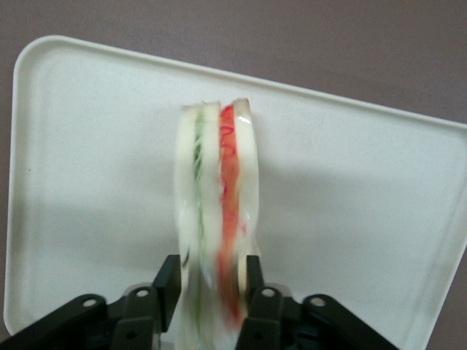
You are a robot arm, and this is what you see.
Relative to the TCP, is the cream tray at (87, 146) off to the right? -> No
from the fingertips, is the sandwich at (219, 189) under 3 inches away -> Yes
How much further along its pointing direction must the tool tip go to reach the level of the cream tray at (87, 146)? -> 7.2 centimeters
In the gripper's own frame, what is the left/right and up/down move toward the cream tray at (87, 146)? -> 10.4 centimeters left and 6.7 centimeters up
